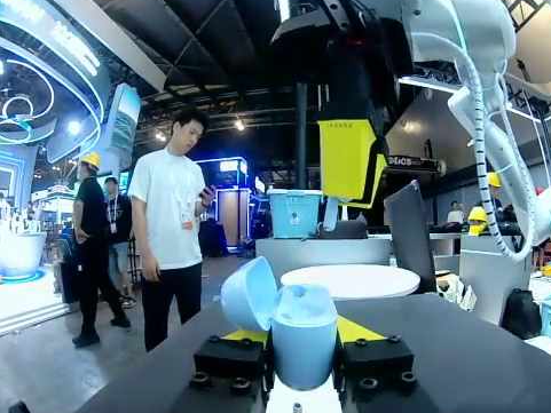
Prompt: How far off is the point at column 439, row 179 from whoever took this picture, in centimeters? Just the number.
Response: 461.0

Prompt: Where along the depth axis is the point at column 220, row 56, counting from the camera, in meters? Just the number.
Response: 4.026

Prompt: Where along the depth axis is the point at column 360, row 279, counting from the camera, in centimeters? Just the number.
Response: 96.8

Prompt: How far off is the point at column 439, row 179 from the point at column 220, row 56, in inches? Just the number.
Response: 213.0

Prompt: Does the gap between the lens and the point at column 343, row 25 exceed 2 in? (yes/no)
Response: Yes.

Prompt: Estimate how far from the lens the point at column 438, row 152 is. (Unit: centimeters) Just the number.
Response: 435.8

